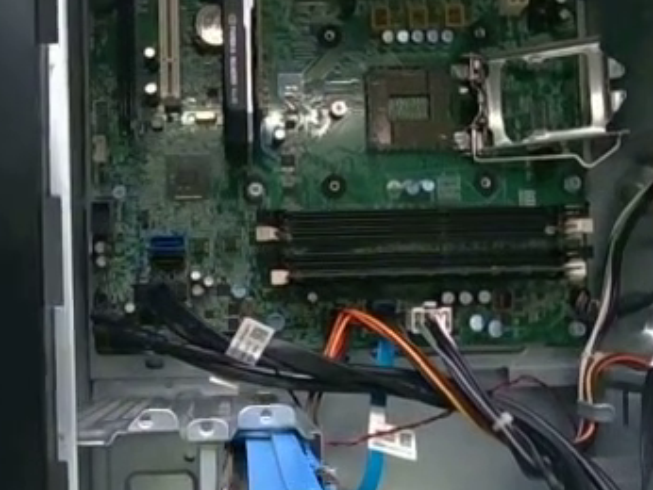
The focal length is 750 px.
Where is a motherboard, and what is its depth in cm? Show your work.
Pixel: (346, 72)
Endpoints: (88, 93), (611, 104)
Apparent size = √((611 − 88)² + (104 − 93)²) = 523 px
Real size ≈ 24.8 cm
Depth = focal length × real size ÷ apparent size = 750 × 24.8 ÷ 523 = 35.6 cm
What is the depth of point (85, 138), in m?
0.367
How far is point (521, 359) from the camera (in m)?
0.374
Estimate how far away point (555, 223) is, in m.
0.360
